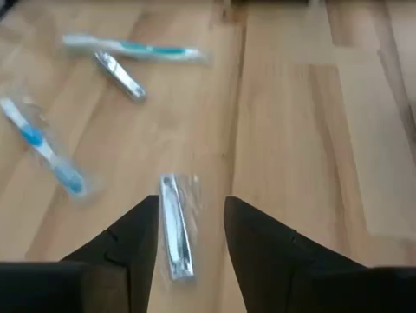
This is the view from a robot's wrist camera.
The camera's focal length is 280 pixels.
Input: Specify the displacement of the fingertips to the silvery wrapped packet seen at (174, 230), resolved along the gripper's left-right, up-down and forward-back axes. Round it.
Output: Looks like 0 in to the left, 2 in down and 3 in forward.
